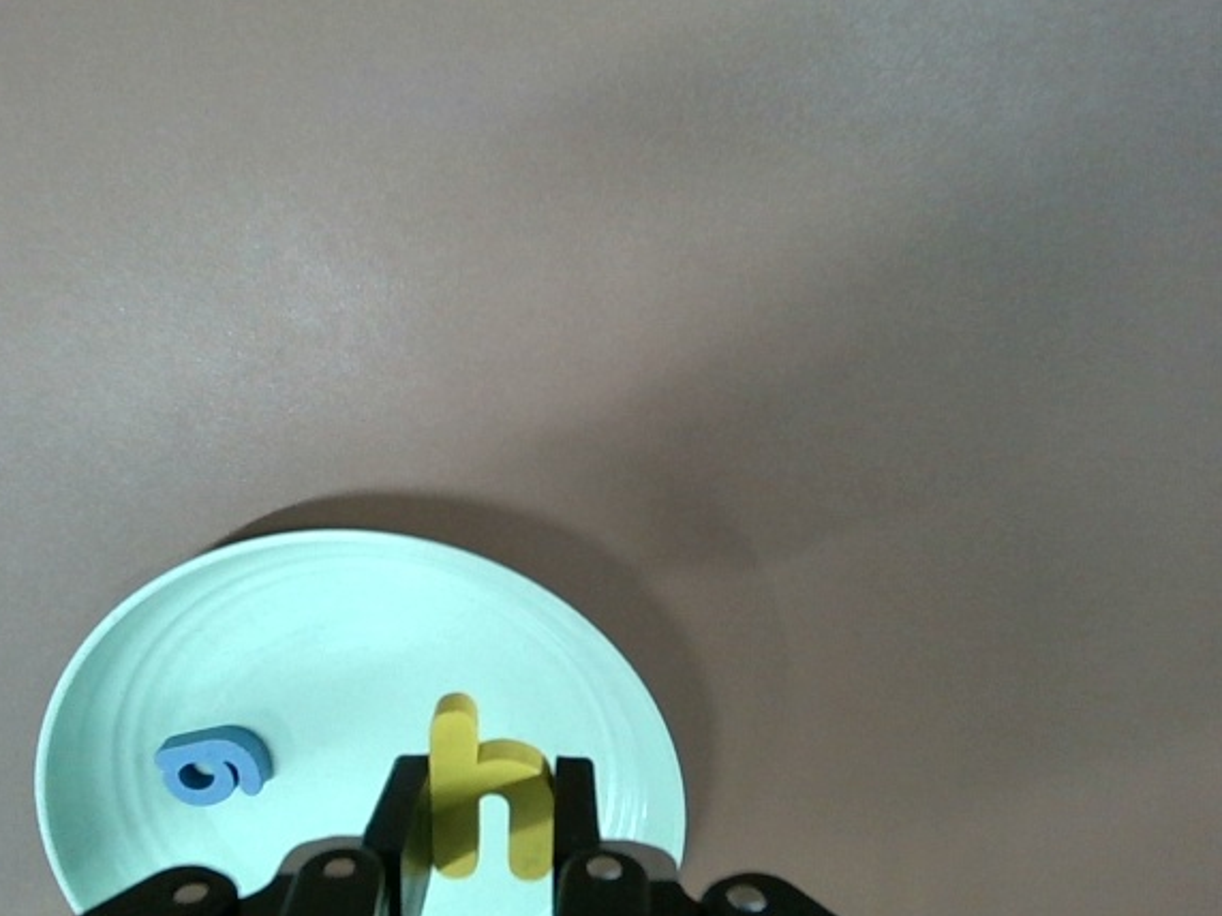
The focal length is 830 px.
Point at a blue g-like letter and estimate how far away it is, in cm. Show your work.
Location: (210, 762)
Opposite edges: (163, 778), (269, 752)
Apparent size = √((269 − 163)² + (778 − 752)²) = 109 px
Actual size ≈ 3.5 cm
Depth = focal length × actual size ÷ apparent size = 830 × 3.5 ÷ 109 = 26.7 cm
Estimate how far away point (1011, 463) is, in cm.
24.8
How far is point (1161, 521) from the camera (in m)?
0.254
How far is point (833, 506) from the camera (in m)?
0.252
